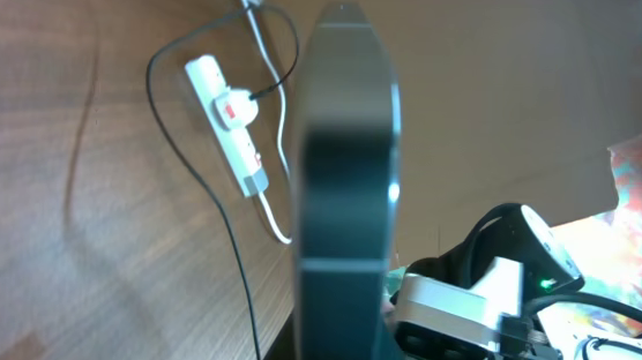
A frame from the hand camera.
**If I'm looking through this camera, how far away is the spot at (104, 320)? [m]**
0.289m

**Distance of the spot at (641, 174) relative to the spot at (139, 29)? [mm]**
2523mm

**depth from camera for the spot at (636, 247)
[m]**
2.058m

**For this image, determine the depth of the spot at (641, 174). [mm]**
1992mm

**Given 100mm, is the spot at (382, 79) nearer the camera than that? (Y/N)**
Y

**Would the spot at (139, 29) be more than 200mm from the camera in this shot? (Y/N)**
Y

